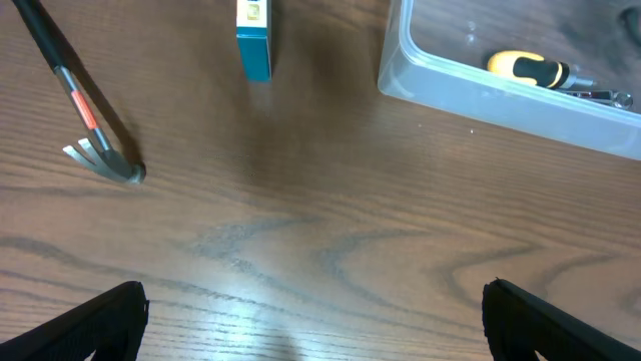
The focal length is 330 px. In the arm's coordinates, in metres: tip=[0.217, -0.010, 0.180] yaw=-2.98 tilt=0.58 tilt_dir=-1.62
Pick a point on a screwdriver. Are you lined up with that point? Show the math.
Screwdriver: pixel (522, 65)
Spot straight below the gripper: (291, 243)
Error right in the picture ≈ 0.201 m
Error up in the picture ≈ 0.160 m
Picture right, in the arm's axes = (cos(yaw), sin(yaw)) = (cos(-2.98), sin(-2.98)) = (-0.987, -0.161)
Picture up, in the arm's axes = (-sin(yaw), cos(yaw)) = (0.161, -0.987)
Move = error right × picture right + error up × picture up = 0.201 × (-0.987, -0.161) + 0.160 × (0.161, -0.987) = (-0.173, -0.190) m
New position = tip + move = (0.217, -0.010) + (-0.173, -0.190) = (0.044, -0.200) m
Distance to move = √((-0.173)² + (-0.190)²) = 0.257 m
Lined up (within 0.02 m)? 0.257 ≥ 0.02, so no
